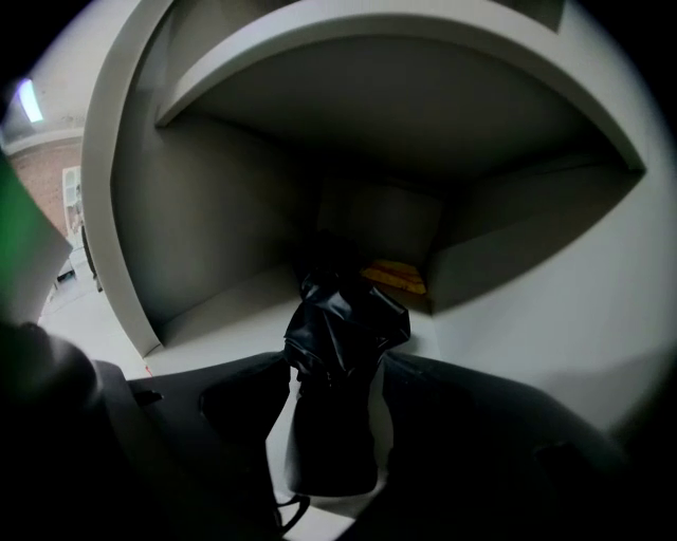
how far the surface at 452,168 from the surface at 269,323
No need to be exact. about 29 centimetres
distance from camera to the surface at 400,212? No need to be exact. about 32 centimetres
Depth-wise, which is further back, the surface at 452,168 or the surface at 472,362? the surface at 452,168
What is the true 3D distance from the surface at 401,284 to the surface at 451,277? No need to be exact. about 9 centimetres
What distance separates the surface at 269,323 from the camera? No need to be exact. about 15 centimetres
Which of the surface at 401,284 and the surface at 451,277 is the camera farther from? the surface at 401,284
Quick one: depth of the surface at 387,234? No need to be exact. about 34 centimetres
